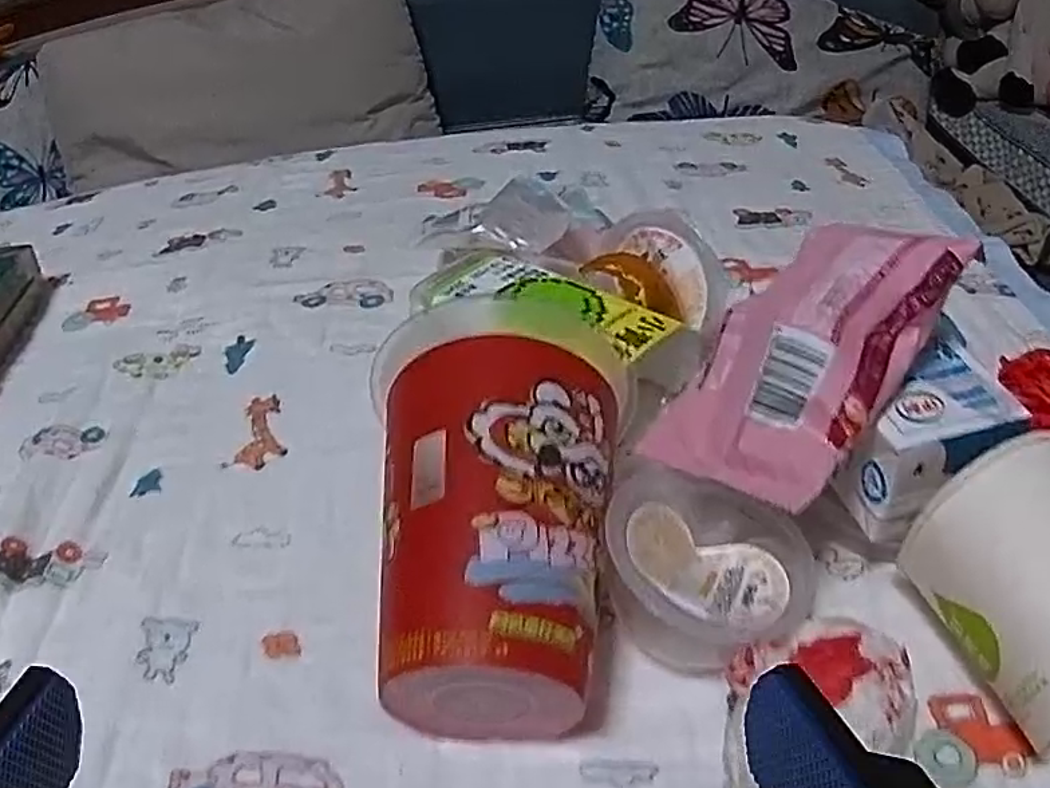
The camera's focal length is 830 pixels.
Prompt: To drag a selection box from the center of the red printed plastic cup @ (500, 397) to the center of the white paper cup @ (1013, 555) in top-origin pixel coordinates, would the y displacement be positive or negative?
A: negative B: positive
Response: B: positive

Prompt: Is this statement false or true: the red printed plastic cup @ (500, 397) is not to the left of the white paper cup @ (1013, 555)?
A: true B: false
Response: B: false

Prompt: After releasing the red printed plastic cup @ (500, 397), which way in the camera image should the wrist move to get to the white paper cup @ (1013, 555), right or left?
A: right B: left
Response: A: right

